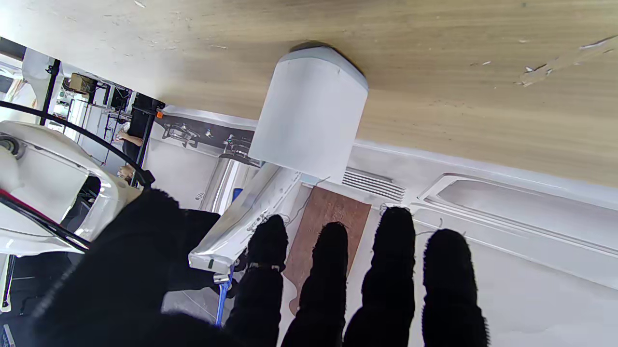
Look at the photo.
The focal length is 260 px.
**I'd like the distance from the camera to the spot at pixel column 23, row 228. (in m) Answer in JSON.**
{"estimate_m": 0.214}

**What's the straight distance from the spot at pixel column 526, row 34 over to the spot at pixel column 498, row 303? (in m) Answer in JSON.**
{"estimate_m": 0.510}

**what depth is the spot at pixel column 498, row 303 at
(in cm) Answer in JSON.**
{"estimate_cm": 48.4}

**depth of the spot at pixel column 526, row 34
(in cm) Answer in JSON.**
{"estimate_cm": 15.3}

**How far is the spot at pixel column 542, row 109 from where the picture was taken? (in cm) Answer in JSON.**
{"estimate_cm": 23.3}

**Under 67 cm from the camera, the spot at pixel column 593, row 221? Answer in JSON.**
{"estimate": true}

